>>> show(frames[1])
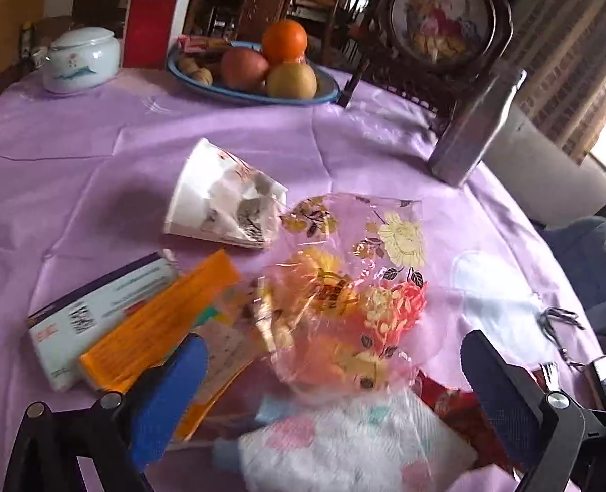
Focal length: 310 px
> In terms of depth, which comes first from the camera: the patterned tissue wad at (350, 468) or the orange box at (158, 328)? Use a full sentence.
Looking at the patterned tissue wad at (350, 468) and the orange box at (158, 328), what sits nearer the lens is the patterned tissue wad.
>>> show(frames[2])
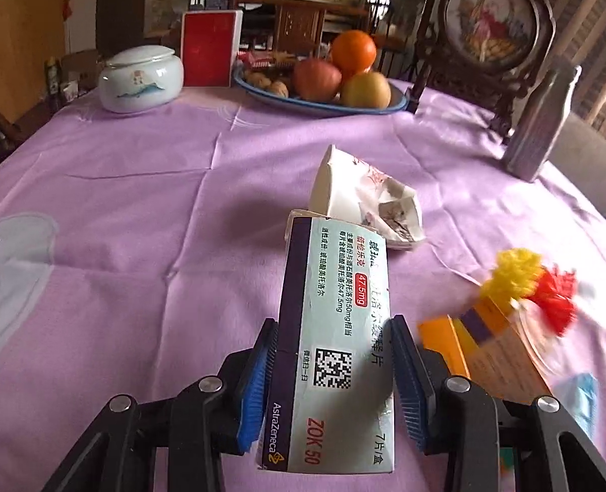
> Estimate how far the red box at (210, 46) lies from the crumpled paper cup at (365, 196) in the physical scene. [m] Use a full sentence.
The crumpled paper cup at (365, 196) and the red box at (210, 46) sit about 0.436 metres from each other.
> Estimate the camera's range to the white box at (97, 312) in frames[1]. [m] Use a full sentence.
Looking through the camera, the white box at (97, 312) in frames[1] is about 0.155 metres away.
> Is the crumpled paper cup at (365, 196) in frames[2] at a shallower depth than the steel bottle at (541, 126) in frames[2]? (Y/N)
Y
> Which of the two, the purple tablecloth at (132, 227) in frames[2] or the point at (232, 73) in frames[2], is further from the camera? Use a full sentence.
Given the purple tablecloth at (132, 227) in frames[2] and the point at (232, 73) in frames[2], the farther one from the lens is the point at (232, 73) in frames[2].
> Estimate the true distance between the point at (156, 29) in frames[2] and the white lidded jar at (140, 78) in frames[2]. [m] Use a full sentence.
The point at (156, 29) in frames[2] and the white lidded jar at (140, 78) in frames[2] are 2.182 metres apart.
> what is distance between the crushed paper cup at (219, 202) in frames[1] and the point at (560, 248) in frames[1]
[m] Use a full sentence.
The vector from the crushed paper cup at (219, 202) in frames[1] to the point at (560, 248) in frames[1] has a length of 1.075 metres.
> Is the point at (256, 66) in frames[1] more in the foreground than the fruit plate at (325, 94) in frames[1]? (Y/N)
Y
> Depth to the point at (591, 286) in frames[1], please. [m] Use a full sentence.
The point at (591, 286) in frames[1] is at a depth of 0.618 metres.
